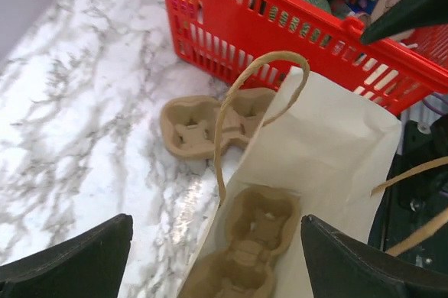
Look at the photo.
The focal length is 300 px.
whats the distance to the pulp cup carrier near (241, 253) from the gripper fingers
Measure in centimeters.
About 28 cm.
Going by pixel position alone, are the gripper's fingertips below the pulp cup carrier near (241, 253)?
No.
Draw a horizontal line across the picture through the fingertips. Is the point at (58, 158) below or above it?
Above.
